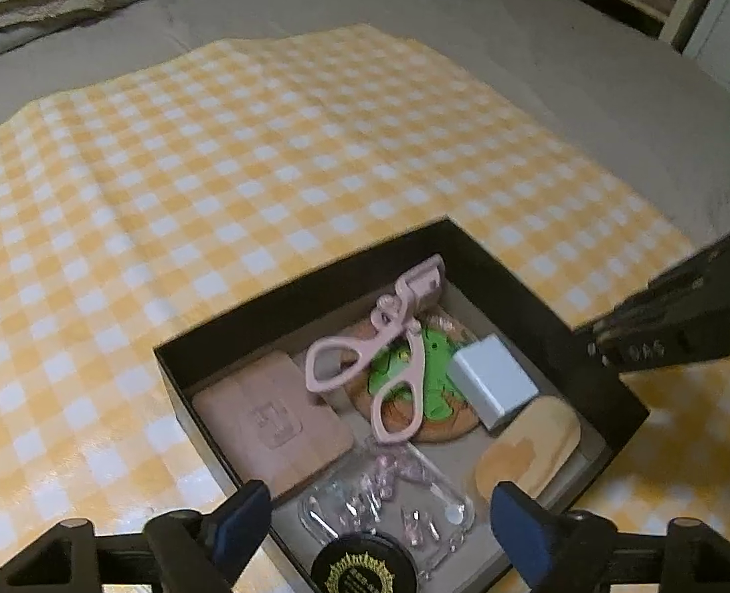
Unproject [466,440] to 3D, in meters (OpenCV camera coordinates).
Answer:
(0.060, 0.085, 0.284)

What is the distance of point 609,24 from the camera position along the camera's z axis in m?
1.093

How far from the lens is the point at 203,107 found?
48.7cm

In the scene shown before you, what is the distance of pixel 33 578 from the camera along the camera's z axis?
0.215ft

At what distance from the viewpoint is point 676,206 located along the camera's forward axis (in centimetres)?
53.0

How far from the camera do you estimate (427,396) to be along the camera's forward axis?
0.292m

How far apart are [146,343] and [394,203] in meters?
0.233

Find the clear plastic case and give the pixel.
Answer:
[389,501]

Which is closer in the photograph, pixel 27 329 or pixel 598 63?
pixel 27 329

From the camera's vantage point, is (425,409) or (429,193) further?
(429,193)

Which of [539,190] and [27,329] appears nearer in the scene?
[27,329]

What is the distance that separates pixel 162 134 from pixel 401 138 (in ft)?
0.788

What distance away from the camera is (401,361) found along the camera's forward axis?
12.07 inches

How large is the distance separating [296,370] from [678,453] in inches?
10.76

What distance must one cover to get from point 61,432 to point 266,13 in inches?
28.34

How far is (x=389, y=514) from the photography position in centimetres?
24.2

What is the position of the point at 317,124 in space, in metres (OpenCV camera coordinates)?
(-0.049, -0.178, 0.490)

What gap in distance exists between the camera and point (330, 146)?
466mm
